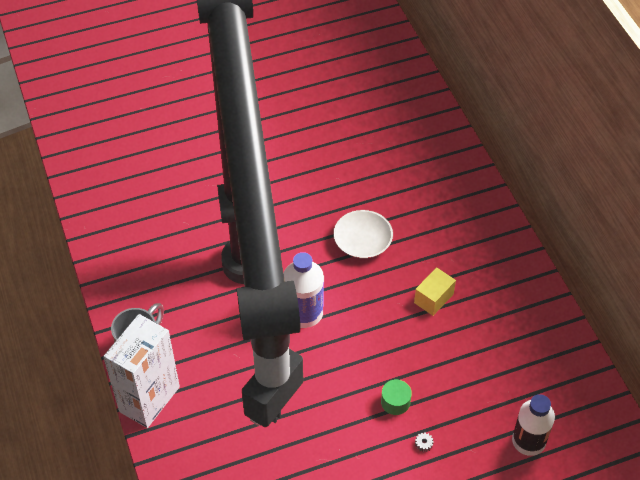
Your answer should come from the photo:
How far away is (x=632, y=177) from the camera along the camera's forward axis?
1.771 meters

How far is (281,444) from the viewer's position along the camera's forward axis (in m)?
1.811

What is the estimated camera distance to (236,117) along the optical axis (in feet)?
4.694

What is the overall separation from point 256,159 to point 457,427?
63.4cm

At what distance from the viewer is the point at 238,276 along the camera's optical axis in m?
1.967

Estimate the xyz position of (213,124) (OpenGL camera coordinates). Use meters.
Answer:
(-0.200, 0.216, -2.202)

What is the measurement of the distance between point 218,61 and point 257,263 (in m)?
0.263

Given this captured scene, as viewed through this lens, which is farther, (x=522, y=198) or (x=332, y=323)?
(x=522, y=198)

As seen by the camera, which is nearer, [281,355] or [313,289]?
[281,355]

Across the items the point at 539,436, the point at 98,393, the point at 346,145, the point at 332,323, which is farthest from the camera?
the point at 98,393

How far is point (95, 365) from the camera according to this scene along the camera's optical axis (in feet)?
8.790

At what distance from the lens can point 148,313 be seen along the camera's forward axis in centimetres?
185.4

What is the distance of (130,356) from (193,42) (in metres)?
0.840

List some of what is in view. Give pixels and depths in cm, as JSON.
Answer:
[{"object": "bowl", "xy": [363, 233], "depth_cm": 204.6}, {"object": "cylinder", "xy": [396, 397], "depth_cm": 182.5}]

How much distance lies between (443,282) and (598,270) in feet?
0.882

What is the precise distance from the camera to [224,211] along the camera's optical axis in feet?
6.026

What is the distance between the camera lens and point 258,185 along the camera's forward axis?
4.635 ft

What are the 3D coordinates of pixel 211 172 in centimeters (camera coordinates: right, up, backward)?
(-19.7, 12.3, -213.3)
